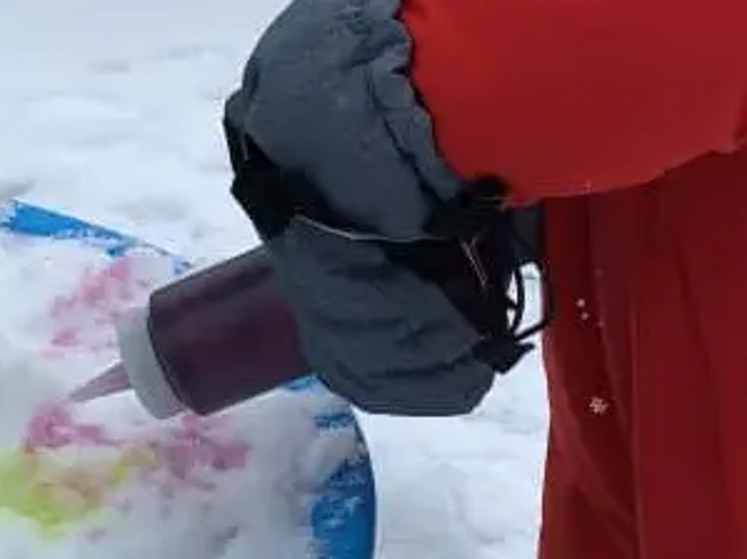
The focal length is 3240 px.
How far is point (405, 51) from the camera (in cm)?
123.8
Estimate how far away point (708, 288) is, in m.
1.359
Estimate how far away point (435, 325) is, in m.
1.290
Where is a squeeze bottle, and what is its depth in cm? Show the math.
Pixel: (206, 343)
Edge pixels: (73, 398), (288, 308)
Apparent size = √((288 - 73)² + (398 - 308)²) = 233 px
Real size ≈ 9.9 cm
Distance = focal length · real size / apparent size = 3240 · 9.9 / 233 = 137.7 cm
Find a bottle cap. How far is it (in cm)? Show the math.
Pixel: (146, 365)
Edge pixels: (126, 313), (166, 418)
Apparent size = √((166 - 126)² + (418 - 313)²) = 112 px
Real size ≈ 4.8 cm
Distance = focal length · real size / apparent size = 3240 · 4.8 / 112 = 138.9 cm
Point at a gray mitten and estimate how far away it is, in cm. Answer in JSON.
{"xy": [371, 200], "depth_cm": 125.0}
